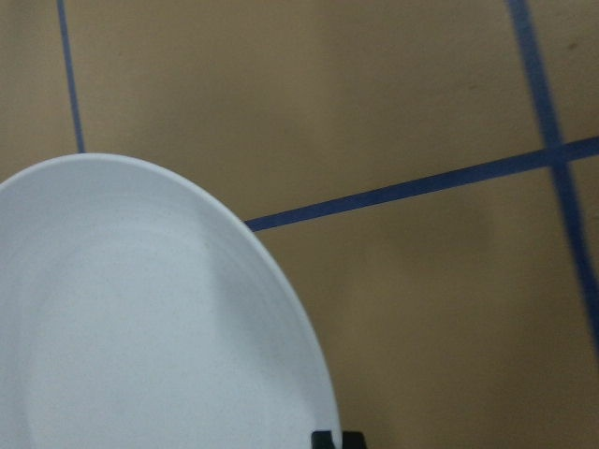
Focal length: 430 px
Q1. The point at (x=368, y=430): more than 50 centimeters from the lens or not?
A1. No.

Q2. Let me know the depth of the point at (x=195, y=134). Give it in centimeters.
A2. That's 36.3 centimeters.

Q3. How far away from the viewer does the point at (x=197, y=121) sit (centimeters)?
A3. About 36.2 centimeters from the camera.

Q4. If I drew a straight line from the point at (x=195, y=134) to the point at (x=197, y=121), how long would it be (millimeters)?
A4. About 11 millimeters apart.

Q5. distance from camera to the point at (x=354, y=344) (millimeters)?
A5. 300 millimeters.

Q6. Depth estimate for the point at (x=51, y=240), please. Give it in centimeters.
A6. The depth is 19.9 centimeters.

